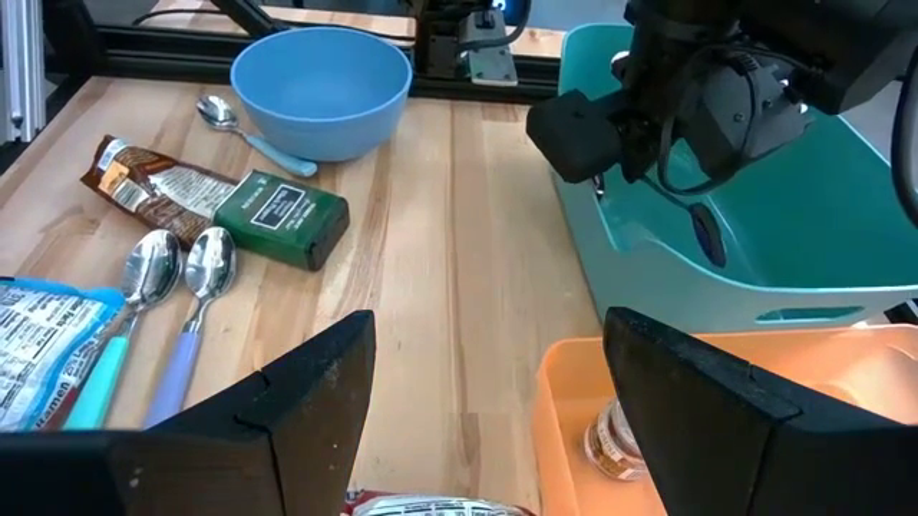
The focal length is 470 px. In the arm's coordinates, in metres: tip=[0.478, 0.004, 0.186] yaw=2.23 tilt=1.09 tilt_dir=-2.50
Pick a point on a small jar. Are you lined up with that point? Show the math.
Small jar: pixel (616, 439)
Spot straight below the gripper: below the image
Error right in the image ≈ 0.083 m
Error up in the image ≈ 0.035 m
Image right, in the arm's axes = (cos(yaw), sin(yaw)) = (cos(2.23), sin(2.23)) = (-0.612, 0.790)
Image up, in the arm's axes = (-sin(yaw), cos(yaw)) = (-0.790, -0.612)
Move = error right * image right + error up * image up = 0.083 * (-0.612, 0.790) + 0.035 * (-0.790, -0.612) = (-0.078, 0.044) m
Goal = tip + move = (0.478, 0.004) + (-0.078, 0.044) = (0.400, 0.048) m
Distance to move = sqrt((-0.078)^2 + 0.044^2) = 0.090 m
Lined up (within 0.02 m)? 0.090 >= 0.02, so no
